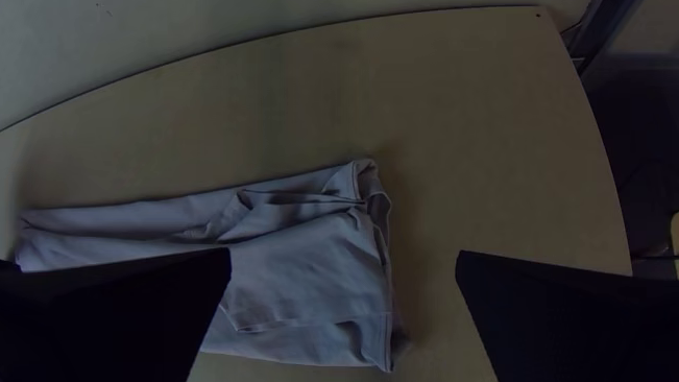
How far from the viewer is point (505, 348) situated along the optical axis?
0.08 m

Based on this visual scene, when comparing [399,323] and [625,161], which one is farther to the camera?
[625,161]

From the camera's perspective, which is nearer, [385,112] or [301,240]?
[301,240]

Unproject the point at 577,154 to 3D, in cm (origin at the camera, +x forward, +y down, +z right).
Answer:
(36.6, -3.9, 28.9)

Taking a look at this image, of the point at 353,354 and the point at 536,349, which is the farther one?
the point at 353,354

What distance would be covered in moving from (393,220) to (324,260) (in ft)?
0.28

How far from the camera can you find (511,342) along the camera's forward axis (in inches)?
2.95

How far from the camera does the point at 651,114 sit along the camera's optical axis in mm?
560

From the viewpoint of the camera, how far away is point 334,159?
16.03 inches

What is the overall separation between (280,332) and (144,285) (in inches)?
13.00

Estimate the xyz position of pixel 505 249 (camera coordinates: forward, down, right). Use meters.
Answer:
(0.356, 0.066, 0.179)

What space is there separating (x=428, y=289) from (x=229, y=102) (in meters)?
0.33

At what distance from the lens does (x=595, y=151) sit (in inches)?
14.27

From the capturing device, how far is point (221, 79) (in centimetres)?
45.9

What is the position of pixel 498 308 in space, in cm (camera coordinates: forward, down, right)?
(8.1, 3.0, 4.0)

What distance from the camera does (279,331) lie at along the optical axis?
0.37 meters

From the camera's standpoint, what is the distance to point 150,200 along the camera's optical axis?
430 millimetres

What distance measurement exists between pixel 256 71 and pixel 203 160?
137 mm

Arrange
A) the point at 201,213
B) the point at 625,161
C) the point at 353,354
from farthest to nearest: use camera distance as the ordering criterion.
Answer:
the point at 625,161 > the point at 201,213 > the point at 353,354

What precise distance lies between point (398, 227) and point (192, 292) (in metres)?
0.31

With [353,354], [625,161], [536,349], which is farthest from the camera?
[625,161]

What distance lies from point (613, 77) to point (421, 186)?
0.63 m

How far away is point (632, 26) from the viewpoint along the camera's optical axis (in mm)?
443
